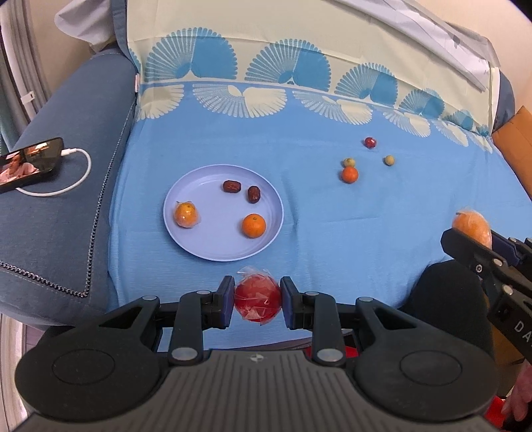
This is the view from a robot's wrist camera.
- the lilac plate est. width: 20 centimetres
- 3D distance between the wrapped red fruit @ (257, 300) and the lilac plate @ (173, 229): 29 centimetres
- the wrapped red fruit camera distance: 13 centimetres
